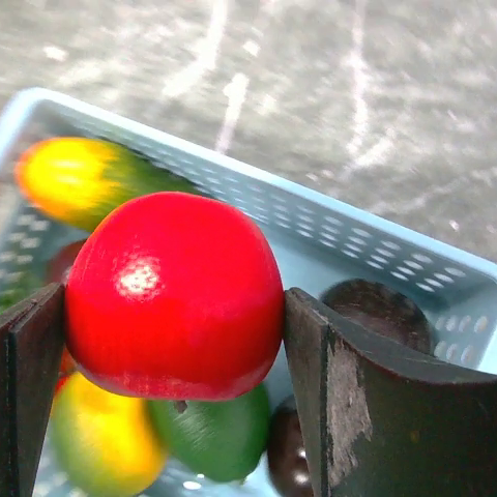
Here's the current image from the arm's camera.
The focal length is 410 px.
Prompt: Which object has the greater depth, the red apple near <175, 295> or the light blue basket near <326, 242>? Tell me briefly.
Response: Farther: the light blue basket

Prompt: What does the red apple near <175, 295> measure across? Tell me briefly.
Response: Looks like 7.0cm.

